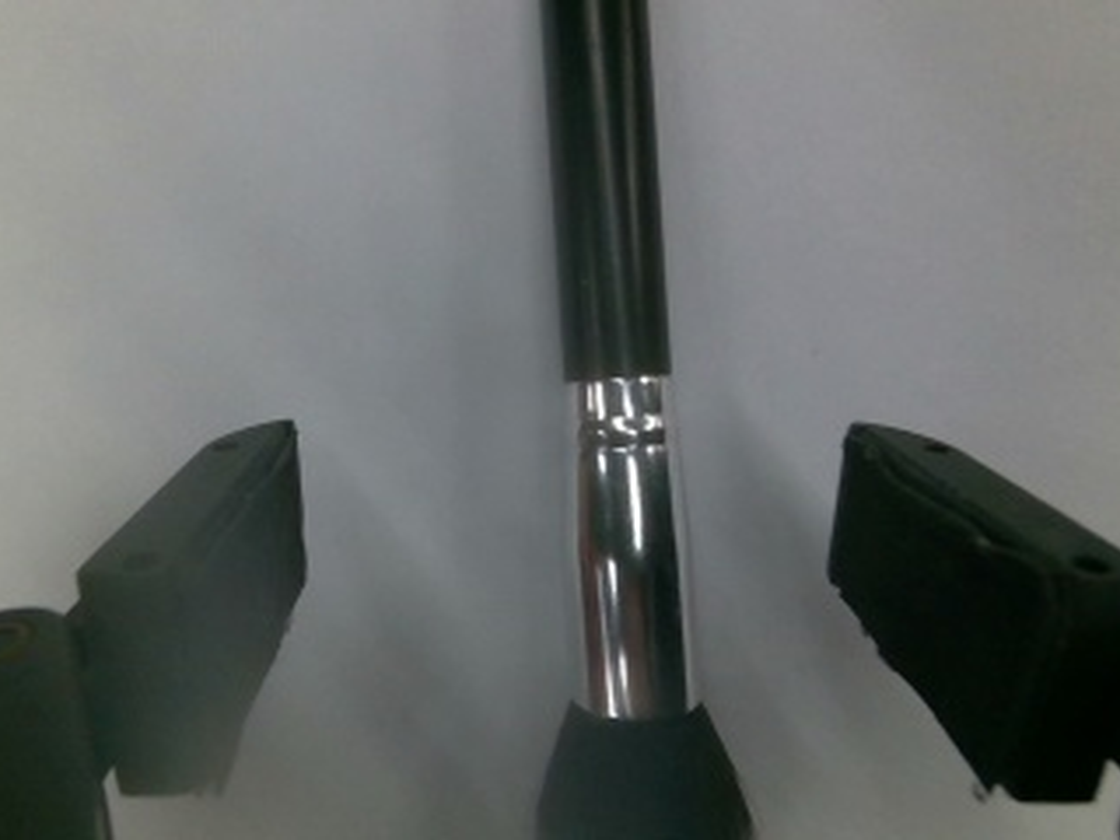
length of the shiny metal ferrule at <628, 498> (metres) = 0.049
the shiny metal ferrule at <628, 498> width (real) (metres) = 0.016
the shiny metal ferrule at <628, 498> distance from viewpoint (metres) = 0.112
